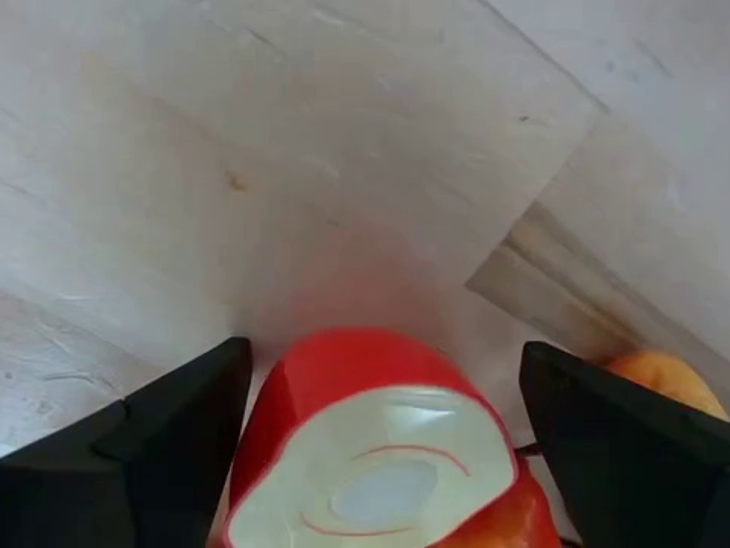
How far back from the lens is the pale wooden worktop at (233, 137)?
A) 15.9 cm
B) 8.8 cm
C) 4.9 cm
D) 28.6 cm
B) 8.8 cm
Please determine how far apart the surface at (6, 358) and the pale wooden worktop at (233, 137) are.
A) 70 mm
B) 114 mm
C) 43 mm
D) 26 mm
A) 70 mm
